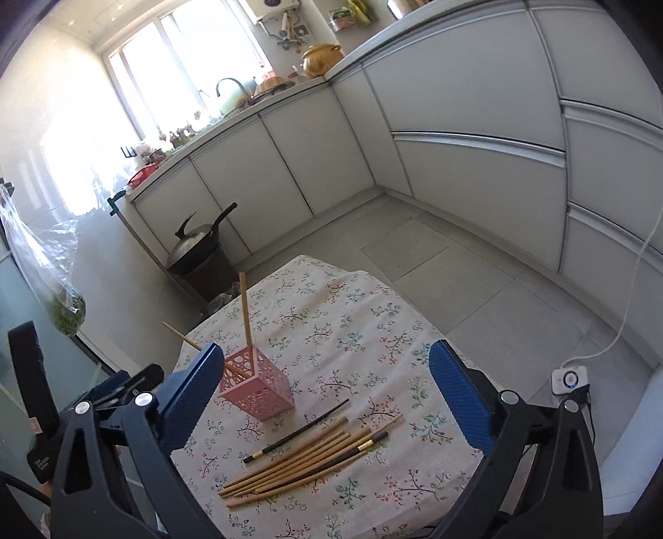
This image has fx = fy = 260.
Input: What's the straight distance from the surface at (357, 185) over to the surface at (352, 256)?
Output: That's roughly 20.1 in.
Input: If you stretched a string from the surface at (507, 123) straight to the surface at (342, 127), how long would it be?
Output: Somewhere around 38.1 in.
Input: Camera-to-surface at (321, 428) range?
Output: Looks like 12.5 in.
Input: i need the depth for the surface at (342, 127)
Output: Roughly 46.9 in from the viewpoint.
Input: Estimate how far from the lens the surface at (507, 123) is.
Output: Around 15.5 in.
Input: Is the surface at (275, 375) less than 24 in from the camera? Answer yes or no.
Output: yes
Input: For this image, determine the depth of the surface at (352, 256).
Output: Approximately 43.9 in.
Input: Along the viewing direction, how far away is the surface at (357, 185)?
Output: Estimated at 54.5 in.
